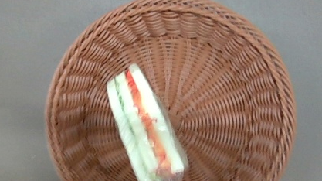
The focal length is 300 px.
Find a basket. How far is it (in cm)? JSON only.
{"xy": [232, 175], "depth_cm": 39.8}
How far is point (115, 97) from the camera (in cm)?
34.8
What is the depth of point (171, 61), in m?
0.38
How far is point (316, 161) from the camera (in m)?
0.41
